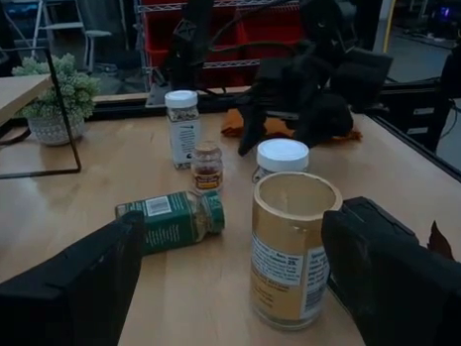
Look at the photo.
| L/R of the tan-lidded jar near [293, 195] w.r.t. gripper | Right. |
| the tan-lidded jar near [293, 195] forward separation from fingertips along the gripper's axis | 4.7 inches. |
